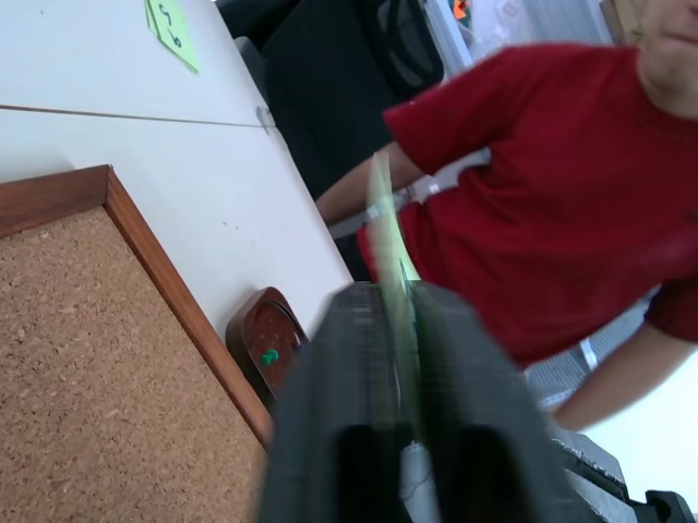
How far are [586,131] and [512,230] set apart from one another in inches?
6.23

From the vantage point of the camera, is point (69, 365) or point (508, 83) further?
point (508, 83)

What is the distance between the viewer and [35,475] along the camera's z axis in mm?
123

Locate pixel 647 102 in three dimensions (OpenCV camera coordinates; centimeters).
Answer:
(35.0, -18.9, 49.6)

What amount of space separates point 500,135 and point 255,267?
0.446 meters

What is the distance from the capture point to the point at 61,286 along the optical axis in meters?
0.156

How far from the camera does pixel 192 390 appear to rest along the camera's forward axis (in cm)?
19.8

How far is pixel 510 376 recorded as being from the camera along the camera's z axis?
0.063 m

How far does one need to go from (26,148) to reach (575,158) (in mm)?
568

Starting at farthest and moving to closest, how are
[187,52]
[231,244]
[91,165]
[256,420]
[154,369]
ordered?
[187,52], [231,244], [256,420], [91,165], [154,369]

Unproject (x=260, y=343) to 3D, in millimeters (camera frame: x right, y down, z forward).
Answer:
(-56, 51, 275)

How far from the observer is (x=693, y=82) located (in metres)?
0.448

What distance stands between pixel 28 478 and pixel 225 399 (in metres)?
0.101

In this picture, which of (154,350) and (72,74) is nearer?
(154,350)

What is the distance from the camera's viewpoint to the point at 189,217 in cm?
26.9

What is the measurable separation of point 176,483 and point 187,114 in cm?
26.0

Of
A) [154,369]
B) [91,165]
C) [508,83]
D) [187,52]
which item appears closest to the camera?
[154,369]

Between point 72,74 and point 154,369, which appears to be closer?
point 154,369

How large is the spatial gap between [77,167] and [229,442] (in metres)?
0.148

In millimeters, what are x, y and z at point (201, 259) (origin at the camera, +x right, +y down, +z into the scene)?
(-90, -3, 263)

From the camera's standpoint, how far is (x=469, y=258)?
0.664m

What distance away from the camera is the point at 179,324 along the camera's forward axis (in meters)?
0.208

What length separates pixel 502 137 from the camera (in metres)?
0.612
